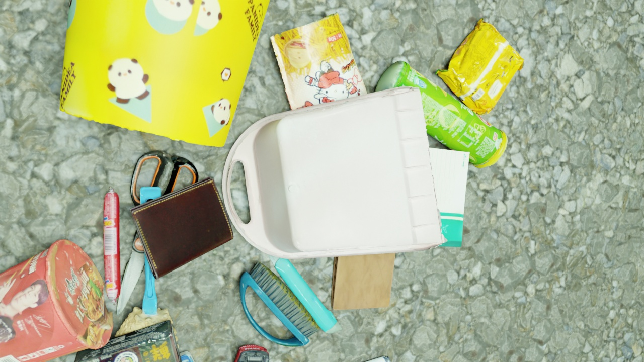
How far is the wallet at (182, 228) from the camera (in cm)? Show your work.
Edges: (142, 244), (226, 211)
Real size parallel to the image plane ~ 11.9 cm
Size in the image = sqrt((226 - 142)**2 + (244 - 211)**2) = 90 px
Focal length ~ 460 px
Distance = focal length * real size / size in the image = 460 * 11.9 / 90 = 60.8 cm
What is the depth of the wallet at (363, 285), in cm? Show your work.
Edges: (332, 281), (392, 280)
Real size parallel to the image plane ~ 9.5 cm
Size in the image = sqrt((392 - 332)**2 + (281 - 280)**2) = 60 px
Distance = focal length * real size / size in the image = 460 * 9.5 / 60 = 72.8 cm
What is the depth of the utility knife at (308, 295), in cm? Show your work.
Edges: (277, 257), (334, 332)
Real size parallel to the image plane ~ 14.3 cm
Size in the image = sqrt((334 - 277)**2 + (332 - 257)**2) = 94 px
Distance = focal length * real size / size in the image = 460 * 14.3 / 94 = 70.0 cm
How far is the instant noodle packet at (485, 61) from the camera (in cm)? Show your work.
Edges: (505, 39), (458, 97)
Real size parallel to the image plane ~ 12.2 cm
Size in the image = sqrt((505 - 458)**2 + (97 - 39)**2) = 75 px
Distance = focal length * real size / size in the image = 460 * 12.2 / 75 = 74.8 cm
